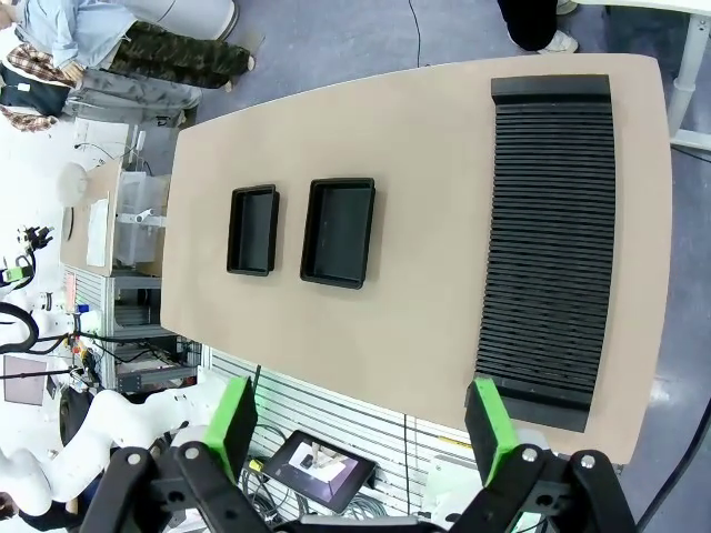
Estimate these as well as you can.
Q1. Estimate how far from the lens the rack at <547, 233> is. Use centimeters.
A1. It's roughly 50 cm from the lens.

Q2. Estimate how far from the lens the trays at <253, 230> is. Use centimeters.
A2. It's roughly 86 cm from the lens.

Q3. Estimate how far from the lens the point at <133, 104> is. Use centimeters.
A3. It's roughly 222 cm from the lens.

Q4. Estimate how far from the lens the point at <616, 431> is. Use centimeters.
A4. It's roughly 45 cm from the lens.

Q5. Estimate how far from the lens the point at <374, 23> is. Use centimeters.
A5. It's roughly 171 cm from the lens.

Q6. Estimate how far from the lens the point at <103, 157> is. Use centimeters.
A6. It's roughly 300 cm from the lens.

